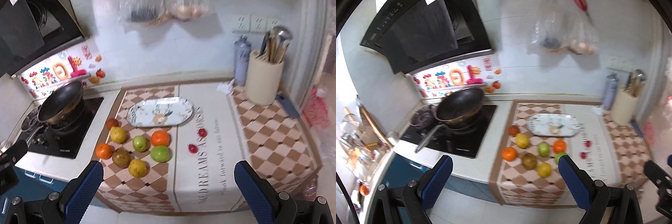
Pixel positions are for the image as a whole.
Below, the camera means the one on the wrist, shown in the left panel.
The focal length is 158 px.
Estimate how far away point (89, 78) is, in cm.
83.7
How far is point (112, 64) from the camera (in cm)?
76.9
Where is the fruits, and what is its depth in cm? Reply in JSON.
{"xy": [137, 147], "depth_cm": 52.2}
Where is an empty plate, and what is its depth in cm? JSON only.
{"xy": [160, 112], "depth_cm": 66.1}
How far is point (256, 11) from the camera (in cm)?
50.1
